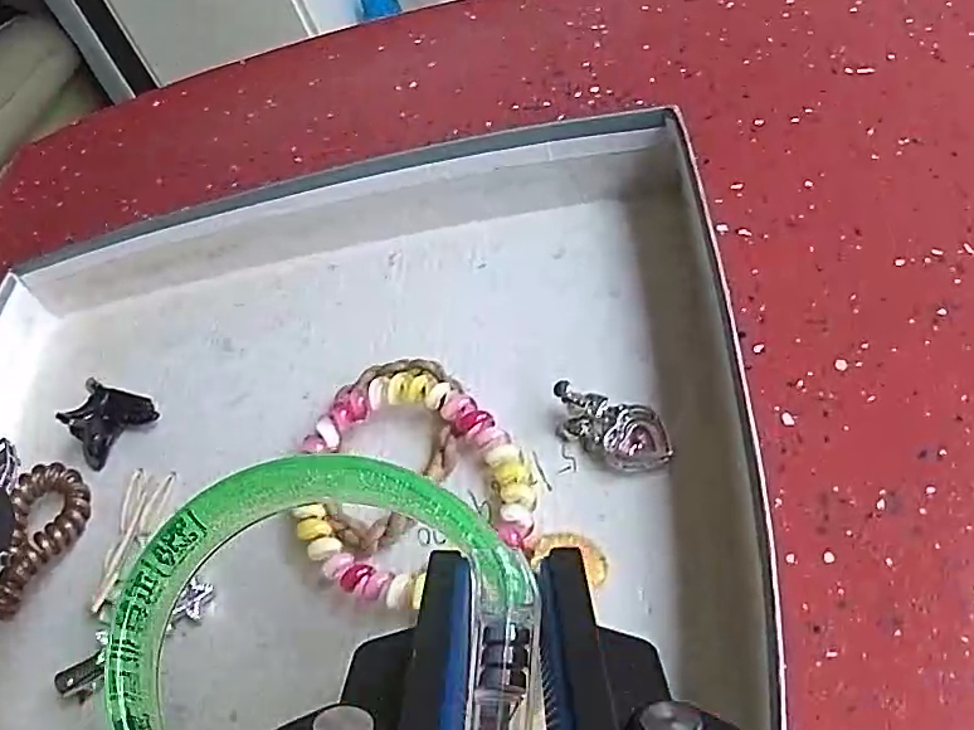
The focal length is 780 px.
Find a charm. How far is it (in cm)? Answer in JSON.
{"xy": [627, 433], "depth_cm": 20.3}
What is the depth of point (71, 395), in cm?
28.7
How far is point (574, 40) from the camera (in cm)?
33.3
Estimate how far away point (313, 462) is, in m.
0.135
